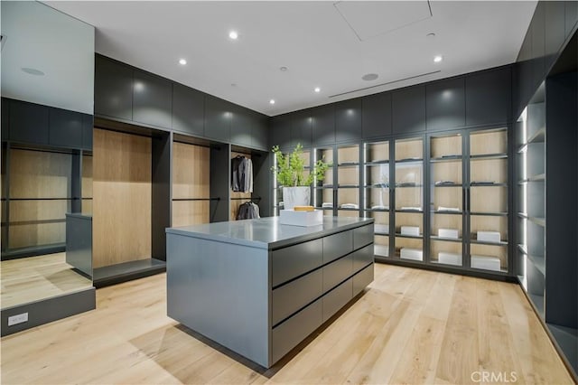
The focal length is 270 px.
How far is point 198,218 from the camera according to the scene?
5.04 m

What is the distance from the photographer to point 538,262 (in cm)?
265

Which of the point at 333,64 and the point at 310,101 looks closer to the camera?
the point at 333,64

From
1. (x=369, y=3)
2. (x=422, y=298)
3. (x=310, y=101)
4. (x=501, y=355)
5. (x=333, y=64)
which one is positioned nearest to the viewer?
(x=501, y=355)

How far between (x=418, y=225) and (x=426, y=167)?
0.92 meters

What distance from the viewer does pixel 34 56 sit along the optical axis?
239 centimetres

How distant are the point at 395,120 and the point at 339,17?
2200 millimetres

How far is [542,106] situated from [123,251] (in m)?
5.37

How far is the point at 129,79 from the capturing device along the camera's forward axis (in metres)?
3.51

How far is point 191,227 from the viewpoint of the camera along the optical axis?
2309 mm

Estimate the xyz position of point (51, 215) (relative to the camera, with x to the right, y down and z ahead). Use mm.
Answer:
(-2208, 214, 2545)

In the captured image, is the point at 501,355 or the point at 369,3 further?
the point at 369,3

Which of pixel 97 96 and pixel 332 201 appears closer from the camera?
pixel 97 96

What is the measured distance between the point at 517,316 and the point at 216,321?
8.98ft

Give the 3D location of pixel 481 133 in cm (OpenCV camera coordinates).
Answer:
(273, -84, 388)

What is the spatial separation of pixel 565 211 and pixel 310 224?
2004mm

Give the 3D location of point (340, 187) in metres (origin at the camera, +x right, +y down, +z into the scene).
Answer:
(0.95, -0.09, 5.03)

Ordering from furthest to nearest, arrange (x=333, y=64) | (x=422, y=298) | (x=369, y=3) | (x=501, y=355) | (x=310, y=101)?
(x=310, y=101), (x=333, y=64), (x=422, y=298), (x=369, y=3), (x=501, y=355)

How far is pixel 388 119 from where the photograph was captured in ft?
14.6

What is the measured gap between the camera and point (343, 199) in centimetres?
512

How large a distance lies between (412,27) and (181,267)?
10.3ft

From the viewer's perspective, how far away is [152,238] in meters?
4.32

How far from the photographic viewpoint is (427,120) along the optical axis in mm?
4121
